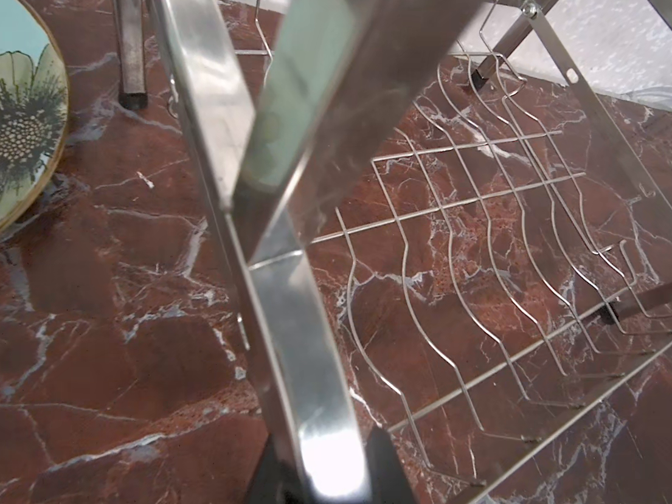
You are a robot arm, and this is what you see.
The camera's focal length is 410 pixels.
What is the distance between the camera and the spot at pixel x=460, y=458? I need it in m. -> 0.242m
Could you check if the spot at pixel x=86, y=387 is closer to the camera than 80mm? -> no
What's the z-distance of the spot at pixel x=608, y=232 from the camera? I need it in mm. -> 385mm
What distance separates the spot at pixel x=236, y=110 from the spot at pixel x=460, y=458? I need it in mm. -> 228mm
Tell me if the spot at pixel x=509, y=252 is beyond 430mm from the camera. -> no
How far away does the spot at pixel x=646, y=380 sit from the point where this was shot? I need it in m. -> 0.327m
